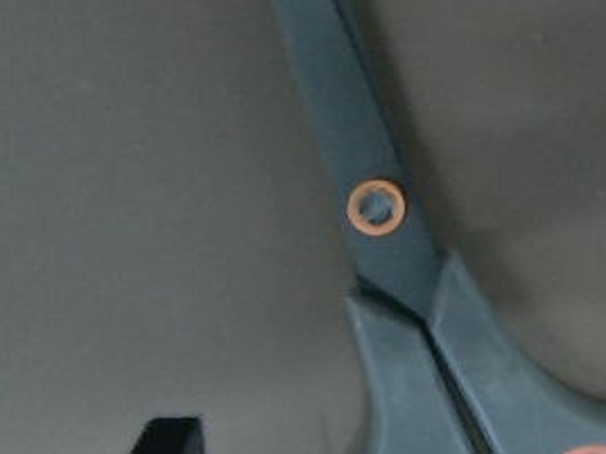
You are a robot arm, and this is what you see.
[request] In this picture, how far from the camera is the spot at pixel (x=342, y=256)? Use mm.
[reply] approximately 210 mm
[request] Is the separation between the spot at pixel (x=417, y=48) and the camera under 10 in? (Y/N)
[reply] Y
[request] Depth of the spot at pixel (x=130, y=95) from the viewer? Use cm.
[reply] approximately 20.3 cm
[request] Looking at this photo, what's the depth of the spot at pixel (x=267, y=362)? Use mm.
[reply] approximately 217 mm
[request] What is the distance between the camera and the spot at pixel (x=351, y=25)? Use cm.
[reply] approximately 19.4 cm
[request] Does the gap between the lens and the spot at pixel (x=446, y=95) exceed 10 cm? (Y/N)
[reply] Y
